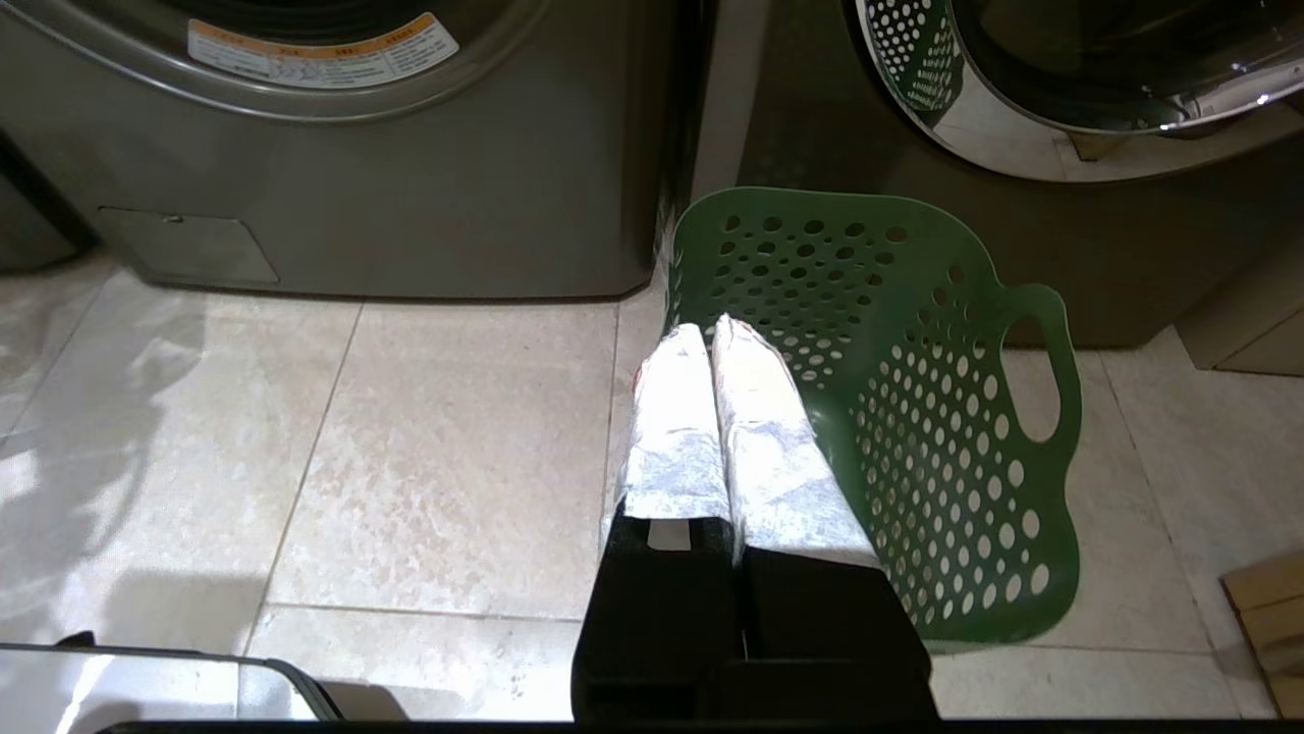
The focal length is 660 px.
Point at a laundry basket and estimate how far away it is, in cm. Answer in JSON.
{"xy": [916, 408], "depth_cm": 65.1}
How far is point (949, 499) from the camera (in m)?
0.592
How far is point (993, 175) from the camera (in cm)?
62.9
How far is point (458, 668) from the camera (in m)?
0.628
